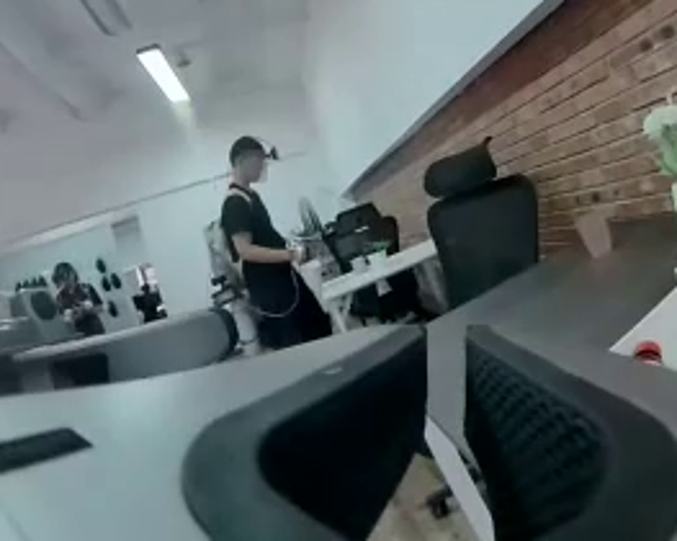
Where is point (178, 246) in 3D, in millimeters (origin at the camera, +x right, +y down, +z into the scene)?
(-2047, -242, 5168)

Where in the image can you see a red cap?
[644, 351]

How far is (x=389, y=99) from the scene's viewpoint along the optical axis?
216.3cm

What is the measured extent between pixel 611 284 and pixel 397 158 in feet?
7.691

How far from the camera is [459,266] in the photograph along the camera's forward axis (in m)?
1.476

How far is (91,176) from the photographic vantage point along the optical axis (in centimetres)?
490.8

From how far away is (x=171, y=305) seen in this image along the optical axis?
5.281 meters

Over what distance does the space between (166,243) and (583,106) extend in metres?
5.137

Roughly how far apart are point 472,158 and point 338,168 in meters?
3.557

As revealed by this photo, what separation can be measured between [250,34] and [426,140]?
2711 mm

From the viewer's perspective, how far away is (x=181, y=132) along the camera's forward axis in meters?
4.949

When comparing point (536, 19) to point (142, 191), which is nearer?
point (536, 19)

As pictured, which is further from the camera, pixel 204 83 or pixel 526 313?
pixel 204 83

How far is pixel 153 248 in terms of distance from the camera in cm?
514.6

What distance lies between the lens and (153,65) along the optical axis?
10.764 ft

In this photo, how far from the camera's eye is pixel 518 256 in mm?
1217

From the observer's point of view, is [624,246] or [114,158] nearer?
[624,246]

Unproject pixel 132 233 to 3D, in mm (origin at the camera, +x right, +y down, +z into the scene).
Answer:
(-3104, -415, 5930)
